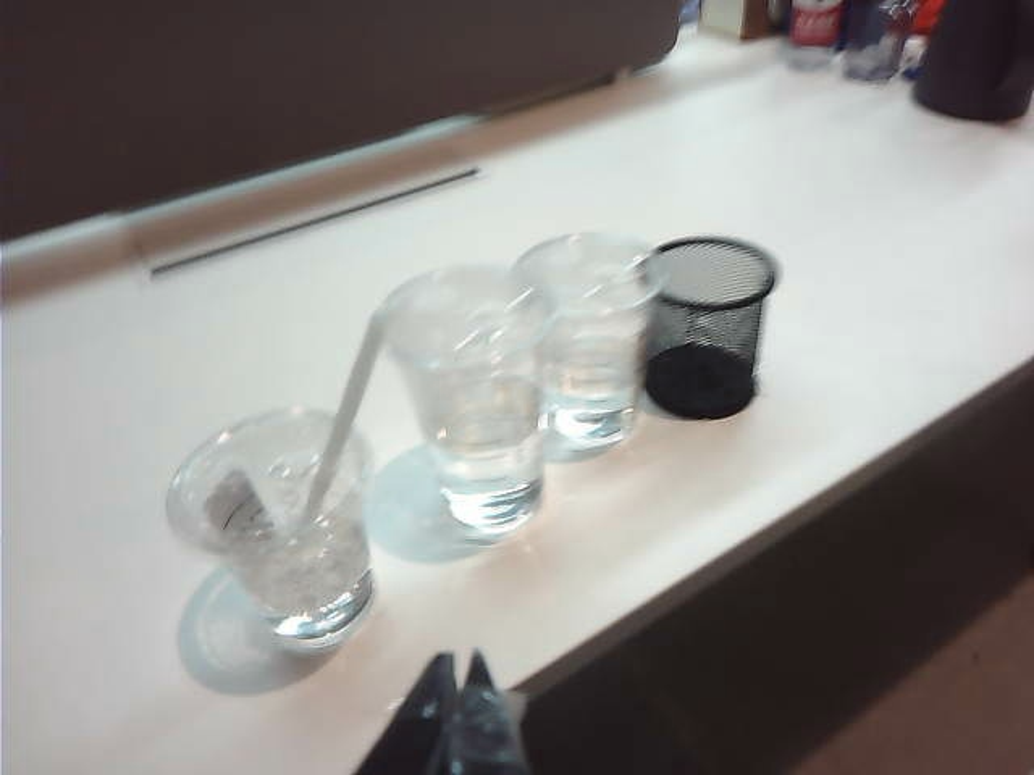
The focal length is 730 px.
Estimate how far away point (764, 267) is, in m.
0.50
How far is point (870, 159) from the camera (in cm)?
83.2
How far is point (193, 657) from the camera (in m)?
0.41
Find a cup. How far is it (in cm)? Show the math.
Pixel: (235, 504)
Opposite edges: (218, 432), (372, 593)
Span in pixels = √((372 − 218)² + (593 − 432)²) = 223 px
Physical span ≈ 12.1 cm
Distance = focal length × physical span ÷ span in pixels = 730 × 12.1 ÷ 223 = 39.6 cm
